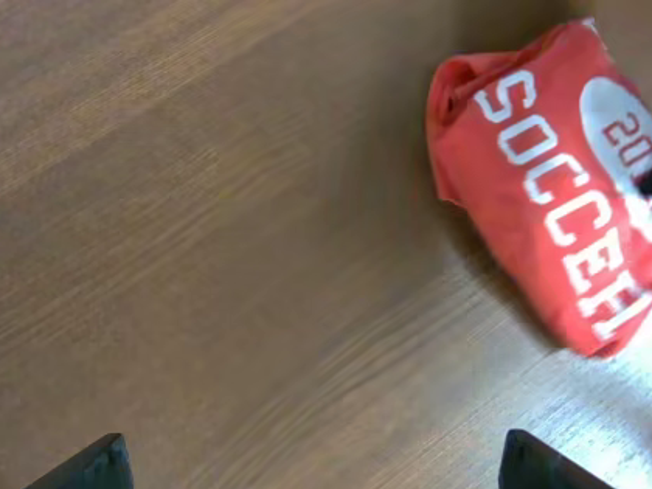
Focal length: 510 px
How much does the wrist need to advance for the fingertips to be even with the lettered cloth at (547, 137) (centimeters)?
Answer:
About 31.2 cm along the axis.
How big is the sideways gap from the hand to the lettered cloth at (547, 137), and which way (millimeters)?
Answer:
Roughly 169 mm to the right for the lettered cloth at (547, 137).
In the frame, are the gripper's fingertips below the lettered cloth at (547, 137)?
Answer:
Yes.
